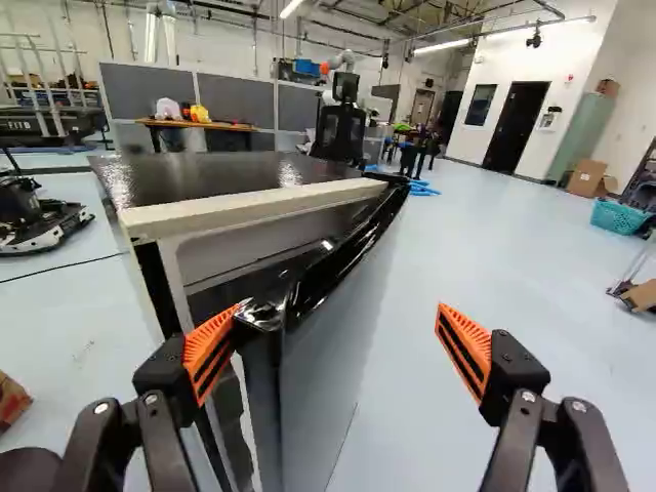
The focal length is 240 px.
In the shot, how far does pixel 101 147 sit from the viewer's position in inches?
172.62

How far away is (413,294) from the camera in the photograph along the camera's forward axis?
4.909 feet

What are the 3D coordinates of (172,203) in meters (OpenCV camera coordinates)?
(-0.185, -0.058, 0.271)

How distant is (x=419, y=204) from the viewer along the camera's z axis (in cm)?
325.2

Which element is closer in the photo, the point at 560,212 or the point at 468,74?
the point at 560,212

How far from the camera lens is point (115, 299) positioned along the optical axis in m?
1.218

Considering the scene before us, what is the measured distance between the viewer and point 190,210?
261mm

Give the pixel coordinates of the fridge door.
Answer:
(329, 360)

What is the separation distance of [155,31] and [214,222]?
327.0 cm

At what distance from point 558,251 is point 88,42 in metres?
8.660

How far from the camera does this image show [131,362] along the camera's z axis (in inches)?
36.92

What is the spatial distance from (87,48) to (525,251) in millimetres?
8363

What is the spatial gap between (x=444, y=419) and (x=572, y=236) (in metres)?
3.165

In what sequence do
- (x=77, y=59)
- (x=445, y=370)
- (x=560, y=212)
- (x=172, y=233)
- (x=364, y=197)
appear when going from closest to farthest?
(x=172, y=233)
(x=364, y=197)
(x=445, y=370)
(x=560, y=212)
(x=77, y=59)

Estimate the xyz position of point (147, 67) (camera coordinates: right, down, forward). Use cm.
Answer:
(-181.0, -178.2, 224.6)

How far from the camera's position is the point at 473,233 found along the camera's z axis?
2.549m

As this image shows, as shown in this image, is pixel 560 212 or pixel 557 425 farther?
pixel 560 212

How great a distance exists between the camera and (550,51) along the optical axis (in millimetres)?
5159
